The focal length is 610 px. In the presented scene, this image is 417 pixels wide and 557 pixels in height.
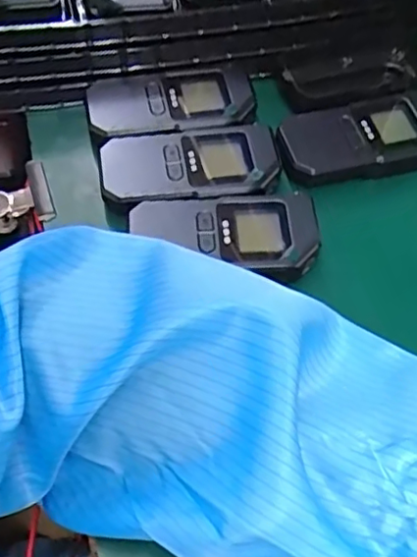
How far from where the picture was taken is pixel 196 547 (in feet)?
0.839

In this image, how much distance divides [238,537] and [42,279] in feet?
0.502

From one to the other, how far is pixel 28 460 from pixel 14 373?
5.5cm

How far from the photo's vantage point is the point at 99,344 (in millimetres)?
285

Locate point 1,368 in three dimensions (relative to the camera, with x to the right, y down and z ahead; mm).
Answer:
(-92, 40, 274)

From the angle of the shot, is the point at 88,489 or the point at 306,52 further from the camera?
the point at 306,52

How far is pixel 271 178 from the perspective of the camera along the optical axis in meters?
0.406

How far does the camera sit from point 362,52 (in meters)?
0.473

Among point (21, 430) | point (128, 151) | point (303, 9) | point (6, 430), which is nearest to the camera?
point (6, 430)

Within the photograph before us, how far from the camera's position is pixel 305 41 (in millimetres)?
460

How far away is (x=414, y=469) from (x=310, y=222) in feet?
0.578

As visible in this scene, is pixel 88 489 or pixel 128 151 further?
pixel 128 151

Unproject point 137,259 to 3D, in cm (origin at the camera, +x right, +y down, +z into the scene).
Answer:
(-3.6, -0.9, 31.9)

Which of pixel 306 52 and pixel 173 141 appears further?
pixel 306 52

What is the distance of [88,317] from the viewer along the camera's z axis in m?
0.297

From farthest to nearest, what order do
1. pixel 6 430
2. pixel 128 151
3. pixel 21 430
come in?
pixel 128 151, pixel 21 430, pixel 6 430

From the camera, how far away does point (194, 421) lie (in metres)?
0.277

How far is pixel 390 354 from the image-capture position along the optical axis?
1.046ft

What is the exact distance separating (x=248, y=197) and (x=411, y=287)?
0.117m

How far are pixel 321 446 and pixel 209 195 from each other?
0.603ft

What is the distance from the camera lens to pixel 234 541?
0.245 metres

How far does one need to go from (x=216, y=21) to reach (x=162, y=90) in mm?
59

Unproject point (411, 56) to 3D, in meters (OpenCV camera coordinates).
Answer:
(0.155, -0.168, 0.478)
